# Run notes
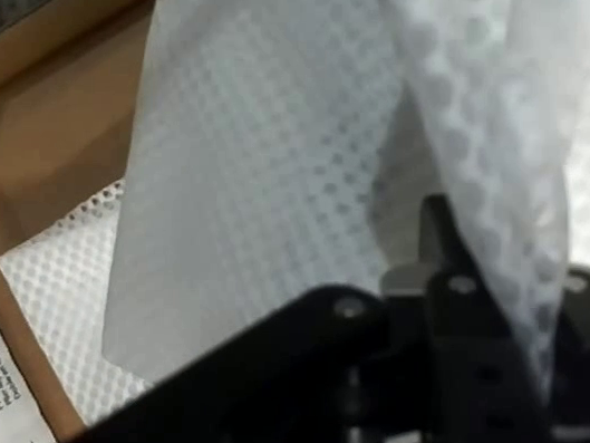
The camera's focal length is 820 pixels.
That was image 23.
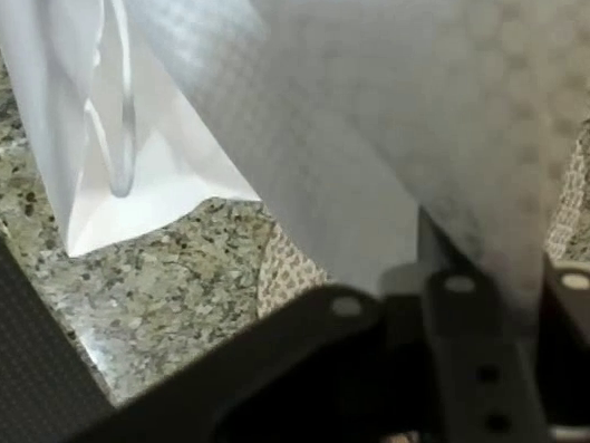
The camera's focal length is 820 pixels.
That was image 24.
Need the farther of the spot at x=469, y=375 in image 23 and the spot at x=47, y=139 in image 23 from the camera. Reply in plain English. The spot at x=47, y=139 in image 23.
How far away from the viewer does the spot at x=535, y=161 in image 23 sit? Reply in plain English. 14.2 centimetres, roughly.
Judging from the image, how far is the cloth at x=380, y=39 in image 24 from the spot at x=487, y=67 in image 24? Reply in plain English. Approximately 2.1 centimetres.
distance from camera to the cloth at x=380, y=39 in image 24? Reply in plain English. Roughly 14.6 centimetres.
